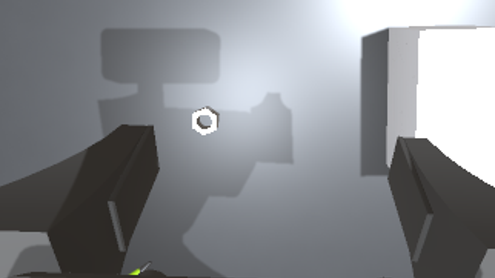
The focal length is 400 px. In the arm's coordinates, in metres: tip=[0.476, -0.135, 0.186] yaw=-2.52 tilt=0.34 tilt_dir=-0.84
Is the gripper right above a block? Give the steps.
Block: at (452, 92)
Spot straight below the gripper: (289, 72)
Gap right in the image ≈ 0.083 m
Gap up in the image ≈ 0.004 m
Image right, in the arm's axes = (cos(yaw), sin(yaw)) = (cos(-2.52), sin(-2.52)) = (-0.813, -0.582)
Image up, in the arm's axes = (-sin(yaw), cos(yaw)) = (0.582, -0.813)
Move = gap right * image right + gap up * image up = 0.083 * (-0.813, -0.582) + 0.004 * (0.582, -0.813) = (-0.065, -0.052) m
Target = tip + move = (0.476, -0.135) + (-0.065, -0.052) = (0.411, -0.187) m
Length of the move = sqrt((-0.065)^2 + (-0.052)^2) = 0.083 m
Lined up (within 0.02 m)? 0.083 >= 0.02, so no
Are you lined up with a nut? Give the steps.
Nut: at (200, 126)
Spot straight below the gripper: (289, 72)
Gap right in the image ≈ -0.058 m
Gap up in the image ≈ -0.040 m
Image right, in the arm's axes = (cos(yaw), sin(yaw)) = (cos(-2.52), sin(-2.52)) = (-0.813, -0.582)
Image up, in the arm's axes = (-sin(yaw), cos(yaw)) = (0.582, -0.813)
Move = gap right * image right + gap up * image up = -0.058 * (-0.813, -0.582) + (-0.040) * (0.582, -0.813) = (0.024, 0.066) m
Target = tip + move = (0.476, -0.135) + (0.024, 0.066) = (0.500, -0.069) m
Length of the move = sqrt(0.024^2 + 0.066^2) = 0.070 m
Lined up (within 0.02 m)? 0.070 >= 0.02, so no
